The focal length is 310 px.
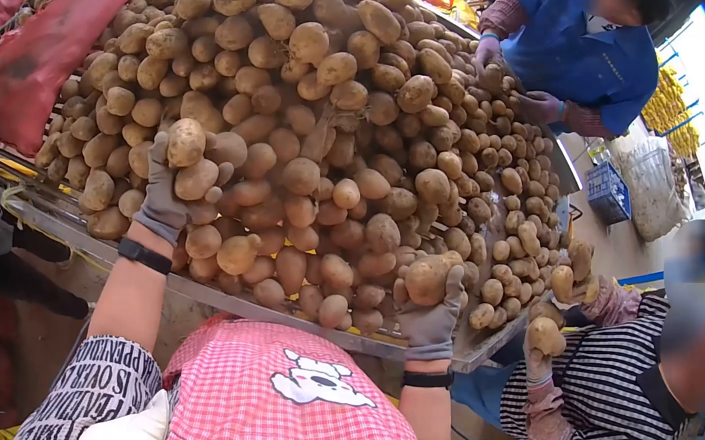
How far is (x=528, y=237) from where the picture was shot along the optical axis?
2.220 feet

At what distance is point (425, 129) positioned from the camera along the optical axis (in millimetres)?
571

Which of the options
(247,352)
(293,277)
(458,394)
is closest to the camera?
(247,352)

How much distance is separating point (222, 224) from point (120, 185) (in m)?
0.209

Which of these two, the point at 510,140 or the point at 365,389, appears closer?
the point at 365,389

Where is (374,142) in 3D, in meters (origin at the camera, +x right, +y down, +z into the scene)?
(0.045, -0.145, 0.562)

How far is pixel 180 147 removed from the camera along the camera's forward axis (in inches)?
11.84

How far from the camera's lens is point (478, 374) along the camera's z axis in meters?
0.799

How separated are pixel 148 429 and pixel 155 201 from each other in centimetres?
27.6

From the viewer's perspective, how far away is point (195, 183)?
1.081 feet

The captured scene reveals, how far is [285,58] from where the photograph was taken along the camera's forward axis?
0.420 metres

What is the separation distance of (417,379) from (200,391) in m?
0.301

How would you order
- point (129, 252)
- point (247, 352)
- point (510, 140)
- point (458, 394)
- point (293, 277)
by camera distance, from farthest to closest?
point (458, 394), point (510, 140), point (293, 277), point (129, 252), point (247, 352)

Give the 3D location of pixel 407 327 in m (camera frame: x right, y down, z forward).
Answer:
(0.082, 0.150, 0.414)

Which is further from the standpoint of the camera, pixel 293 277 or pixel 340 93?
pixel 293 277

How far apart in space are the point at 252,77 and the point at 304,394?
0.440 m

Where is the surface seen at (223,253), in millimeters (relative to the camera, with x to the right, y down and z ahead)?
(-193, 51, 432)

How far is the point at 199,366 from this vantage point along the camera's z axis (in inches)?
8.80

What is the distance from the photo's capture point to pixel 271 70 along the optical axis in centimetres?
43.0

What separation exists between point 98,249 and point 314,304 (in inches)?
14.77

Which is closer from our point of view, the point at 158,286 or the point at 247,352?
the point at 247,352

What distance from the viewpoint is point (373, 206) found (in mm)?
534

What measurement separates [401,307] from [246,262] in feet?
0.817
